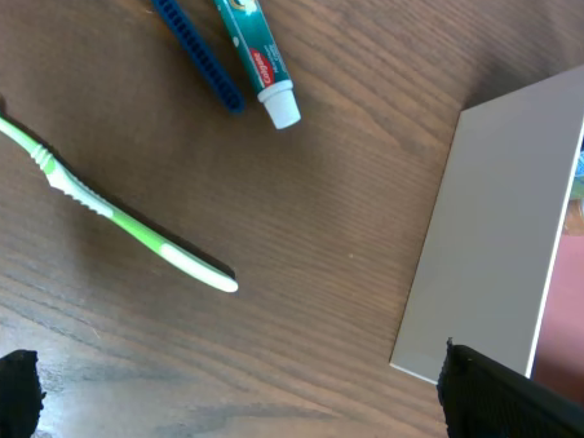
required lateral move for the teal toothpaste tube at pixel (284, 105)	Right.
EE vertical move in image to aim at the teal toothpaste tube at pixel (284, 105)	Up.
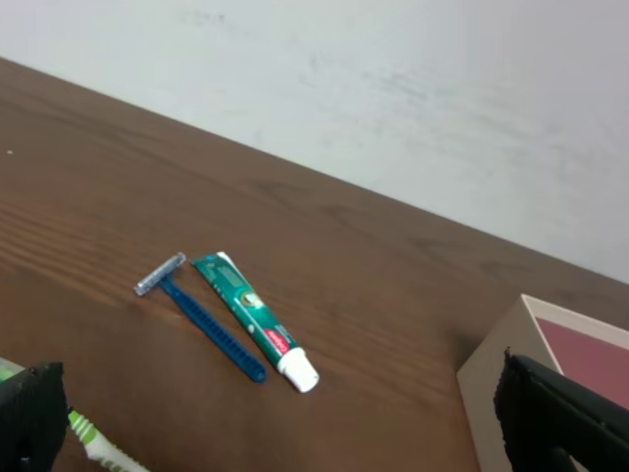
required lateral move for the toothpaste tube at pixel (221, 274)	Left.
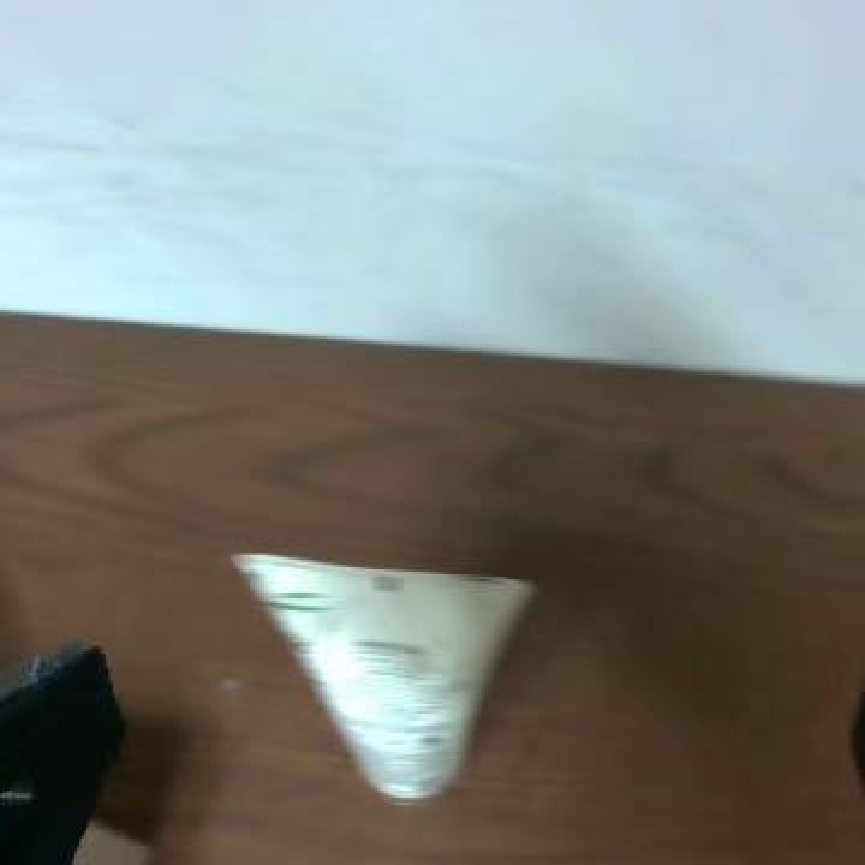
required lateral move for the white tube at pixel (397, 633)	Left.
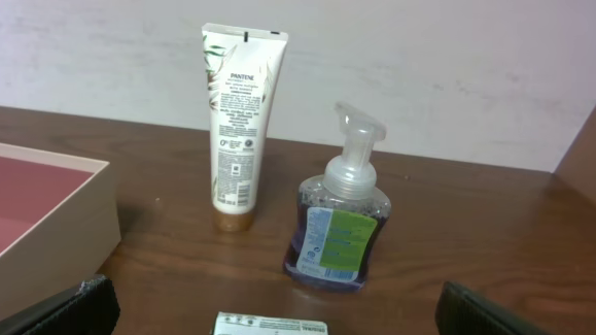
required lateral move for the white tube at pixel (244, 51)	Left.
